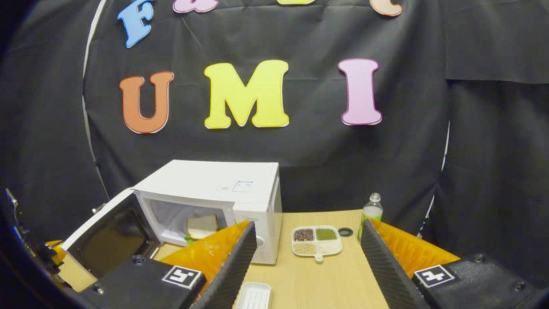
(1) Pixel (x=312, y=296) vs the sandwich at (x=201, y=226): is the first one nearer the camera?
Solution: yes
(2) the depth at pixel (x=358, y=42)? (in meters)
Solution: 0.727m
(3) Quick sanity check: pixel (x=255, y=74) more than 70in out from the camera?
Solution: no
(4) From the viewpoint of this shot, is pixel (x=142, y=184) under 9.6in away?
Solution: no
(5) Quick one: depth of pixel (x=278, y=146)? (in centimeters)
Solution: 89.4cm
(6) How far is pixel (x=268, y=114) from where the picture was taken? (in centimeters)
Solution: 86.6cm
